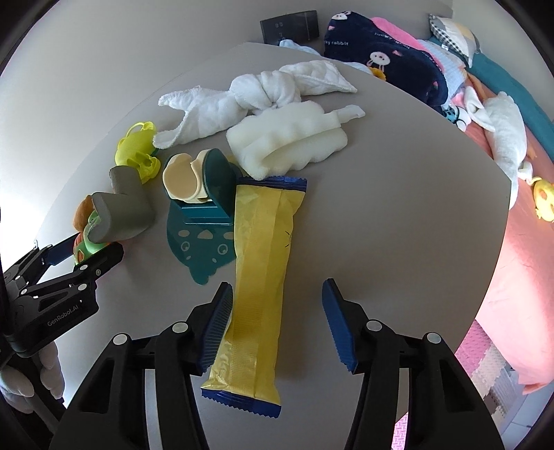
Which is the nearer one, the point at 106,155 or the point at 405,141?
the point at 405,141

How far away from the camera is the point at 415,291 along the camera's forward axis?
11.6 cm

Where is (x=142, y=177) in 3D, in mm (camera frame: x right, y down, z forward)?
(-127, -52, 167)

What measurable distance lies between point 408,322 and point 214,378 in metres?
0.122

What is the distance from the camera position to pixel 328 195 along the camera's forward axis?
14.7 centimetres

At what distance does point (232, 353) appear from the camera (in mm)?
91

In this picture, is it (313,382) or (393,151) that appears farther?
(393,151)

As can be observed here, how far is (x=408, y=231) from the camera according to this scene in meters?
0.130

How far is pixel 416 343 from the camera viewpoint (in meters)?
0.066

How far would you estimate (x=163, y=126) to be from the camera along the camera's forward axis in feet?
0.684

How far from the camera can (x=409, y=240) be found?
0.128 m

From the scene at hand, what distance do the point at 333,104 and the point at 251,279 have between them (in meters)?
0.184

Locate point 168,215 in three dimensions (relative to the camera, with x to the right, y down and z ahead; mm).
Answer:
(-89, -14, 160)

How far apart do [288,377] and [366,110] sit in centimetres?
23.6

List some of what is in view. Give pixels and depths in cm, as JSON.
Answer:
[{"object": "teal holder", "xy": [204, 207], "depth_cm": 13.4}, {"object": "grey table", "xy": [398, 207], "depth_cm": 13.7}, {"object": "knotted white cloth", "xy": [256, 93], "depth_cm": 14.7}]

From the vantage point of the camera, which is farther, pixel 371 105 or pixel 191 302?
pixel 371 105

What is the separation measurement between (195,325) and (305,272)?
0.076 meters

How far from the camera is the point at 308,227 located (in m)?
0.141
